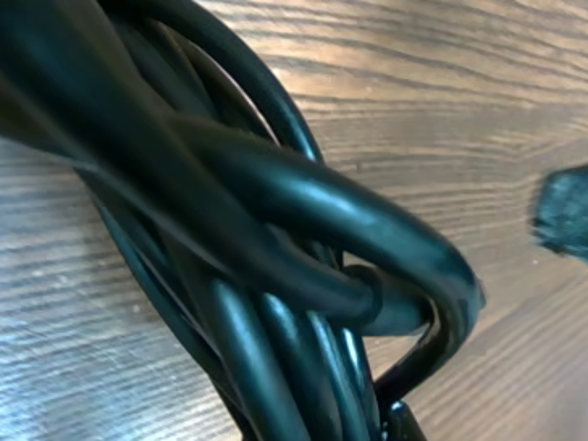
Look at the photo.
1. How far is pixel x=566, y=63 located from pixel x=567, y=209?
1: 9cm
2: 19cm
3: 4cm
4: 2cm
2: 19cm
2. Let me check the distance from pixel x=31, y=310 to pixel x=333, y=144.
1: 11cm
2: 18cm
1: 11cm
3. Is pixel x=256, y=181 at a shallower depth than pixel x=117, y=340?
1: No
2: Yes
2: Yes
